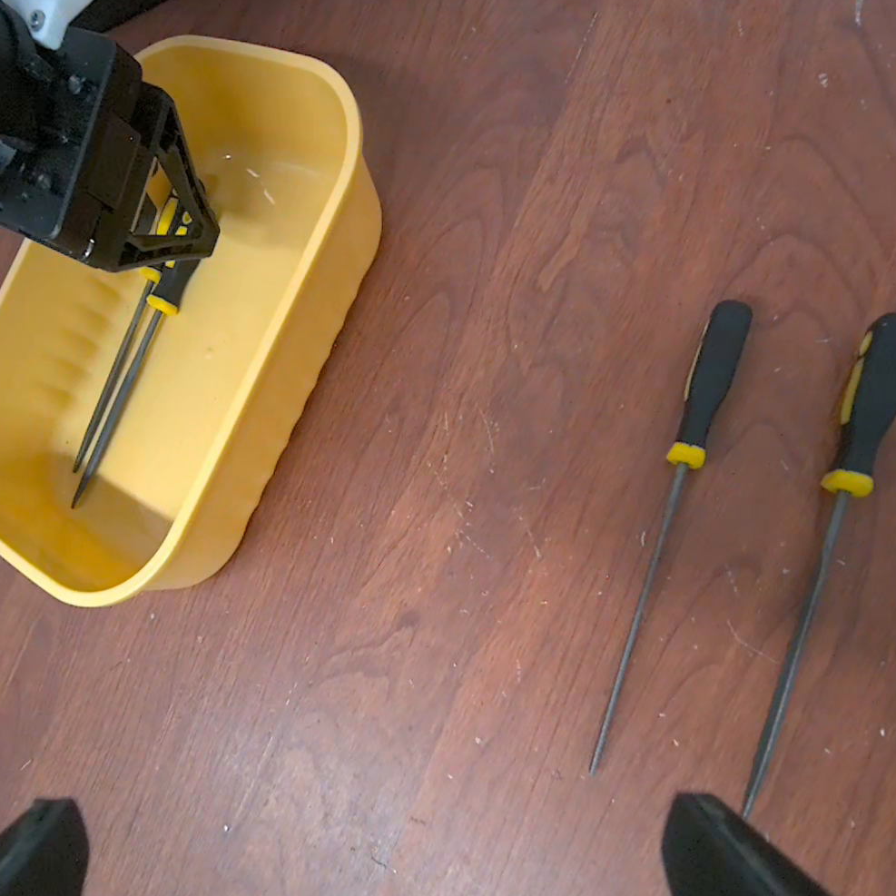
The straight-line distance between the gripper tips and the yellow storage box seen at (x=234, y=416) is 0.178 m.
